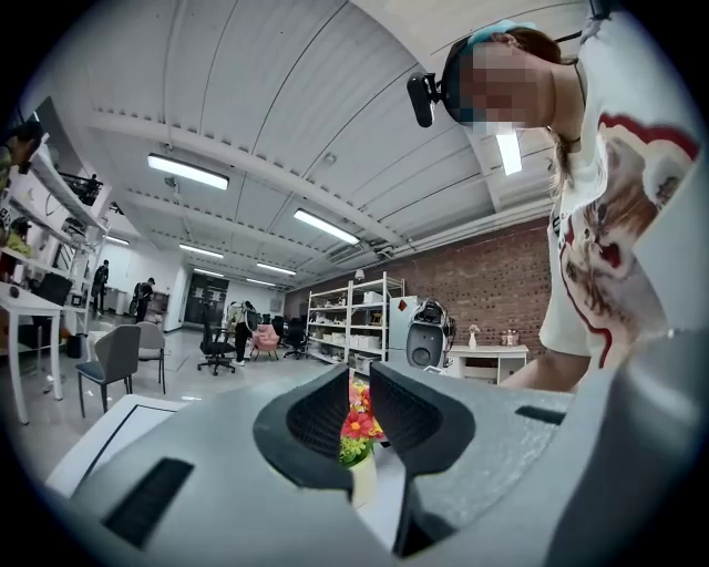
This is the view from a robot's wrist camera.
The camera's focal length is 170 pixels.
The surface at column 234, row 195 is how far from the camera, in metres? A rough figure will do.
That's 2.36 m.

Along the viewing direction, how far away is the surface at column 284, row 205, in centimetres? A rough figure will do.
271 cm, roughly.

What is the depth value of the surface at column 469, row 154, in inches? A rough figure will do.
The surface at column 469, row 154 sits about 59 in away.

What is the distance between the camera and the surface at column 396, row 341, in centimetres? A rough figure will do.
I'd say 269 cm.

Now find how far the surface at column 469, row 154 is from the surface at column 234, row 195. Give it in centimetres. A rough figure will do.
Around 360 cm.

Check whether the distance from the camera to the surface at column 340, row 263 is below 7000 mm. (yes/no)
yes

